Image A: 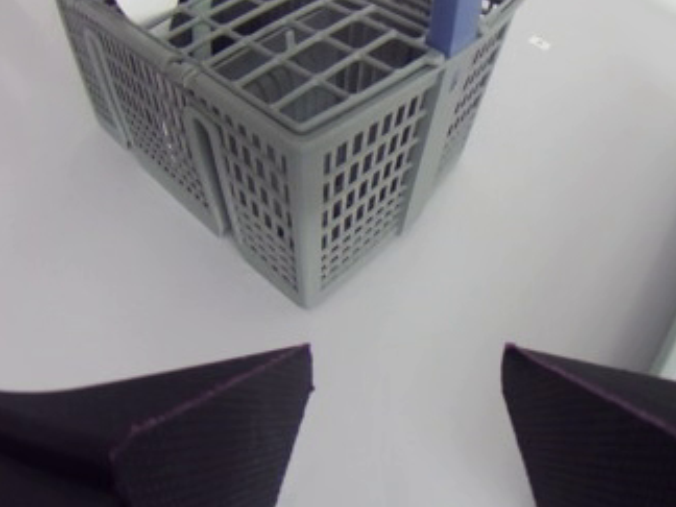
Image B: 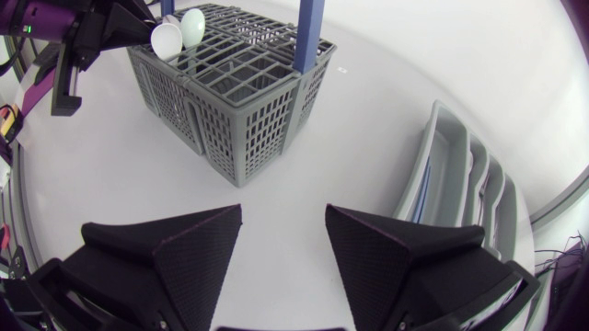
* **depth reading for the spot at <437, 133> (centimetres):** 33.0
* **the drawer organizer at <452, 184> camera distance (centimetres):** 23.7
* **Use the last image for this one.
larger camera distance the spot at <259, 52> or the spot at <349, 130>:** spot at <349, 130>
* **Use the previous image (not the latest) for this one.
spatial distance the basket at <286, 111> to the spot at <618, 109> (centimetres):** 31.6
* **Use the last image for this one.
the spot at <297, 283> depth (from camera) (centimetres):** 17.3
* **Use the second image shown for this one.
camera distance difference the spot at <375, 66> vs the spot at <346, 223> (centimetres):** 35.1
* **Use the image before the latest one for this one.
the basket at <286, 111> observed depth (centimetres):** 13.8
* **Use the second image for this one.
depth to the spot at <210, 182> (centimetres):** 21.8
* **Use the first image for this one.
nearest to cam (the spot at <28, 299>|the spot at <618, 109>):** spot at <28, 299>
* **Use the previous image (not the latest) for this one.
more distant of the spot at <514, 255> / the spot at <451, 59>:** spot at <514, 255>
